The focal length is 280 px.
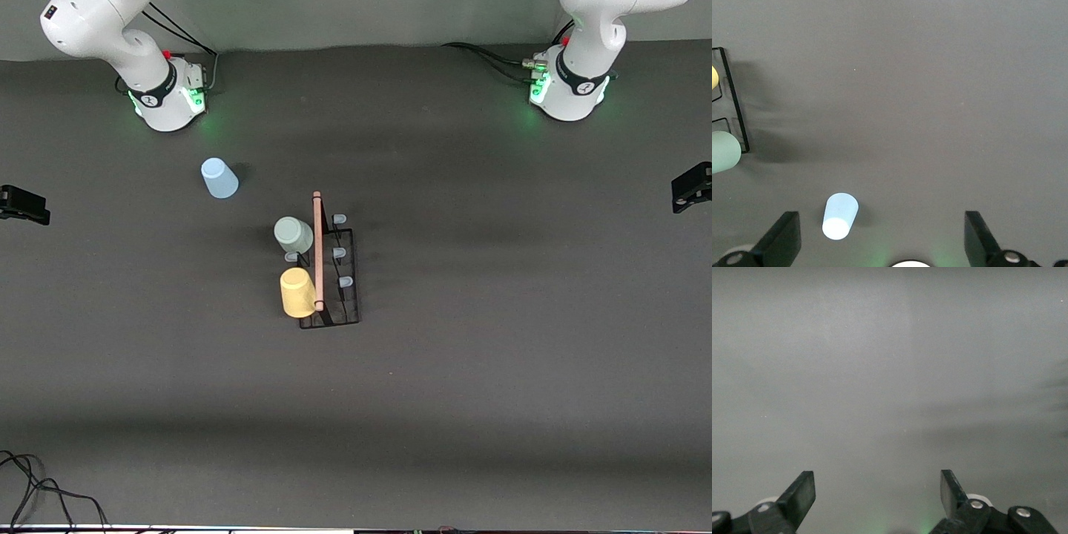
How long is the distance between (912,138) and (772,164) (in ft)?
1.06

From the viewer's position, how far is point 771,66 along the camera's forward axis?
56.3 centimetres

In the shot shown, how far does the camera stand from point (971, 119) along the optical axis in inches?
23.67

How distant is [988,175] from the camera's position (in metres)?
0.65

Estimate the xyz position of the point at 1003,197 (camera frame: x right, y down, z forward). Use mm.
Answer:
(271, 154, 672)

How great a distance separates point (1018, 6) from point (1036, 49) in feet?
0.30

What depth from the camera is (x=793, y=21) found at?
0.53m

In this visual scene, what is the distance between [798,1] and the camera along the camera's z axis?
0.52m

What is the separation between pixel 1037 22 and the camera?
52.8cm

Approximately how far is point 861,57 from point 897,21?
0.10 metres

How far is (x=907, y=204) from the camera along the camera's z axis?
68.0 centimetres

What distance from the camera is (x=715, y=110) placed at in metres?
0.60

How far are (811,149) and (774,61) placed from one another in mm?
200

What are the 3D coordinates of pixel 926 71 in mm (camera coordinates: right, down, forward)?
(75, -125, 565)

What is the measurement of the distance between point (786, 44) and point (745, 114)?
7.04 inches

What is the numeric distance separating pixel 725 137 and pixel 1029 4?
0.63 meters

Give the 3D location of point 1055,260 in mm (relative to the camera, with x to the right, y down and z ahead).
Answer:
(439, 338, 744)

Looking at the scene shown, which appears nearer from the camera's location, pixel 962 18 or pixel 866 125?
pixel 962 18

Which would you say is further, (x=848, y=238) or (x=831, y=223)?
(x=848, y=238)

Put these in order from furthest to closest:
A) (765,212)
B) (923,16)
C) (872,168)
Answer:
1. (765,212)
2. (872,168)
3. (923,16)

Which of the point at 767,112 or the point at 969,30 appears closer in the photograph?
the point at 969,30

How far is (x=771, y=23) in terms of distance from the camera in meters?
0.53

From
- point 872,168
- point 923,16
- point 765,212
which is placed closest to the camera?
point 923,16
